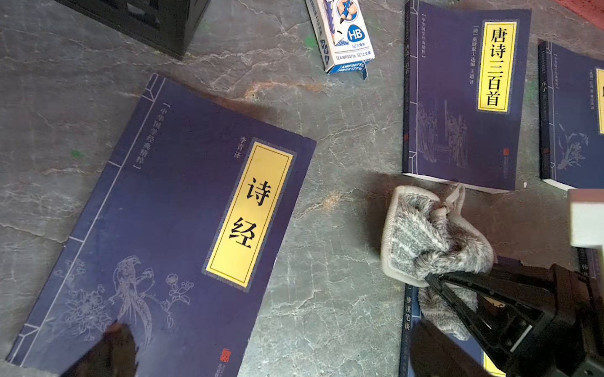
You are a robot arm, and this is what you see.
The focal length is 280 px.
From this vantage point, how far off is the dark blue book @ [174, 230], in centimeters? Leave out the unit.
18.5
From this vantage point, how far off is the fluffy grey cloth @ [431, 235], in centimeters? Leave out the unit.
25.0
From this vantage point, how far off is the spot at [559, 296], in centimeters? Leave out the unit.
22.5
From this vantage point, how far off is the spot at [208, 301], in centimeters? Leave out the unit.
18.5
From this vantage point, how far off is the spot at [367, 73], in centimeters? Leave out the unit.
27.4
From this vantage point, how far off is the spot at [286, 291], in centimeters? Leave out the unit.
23.2
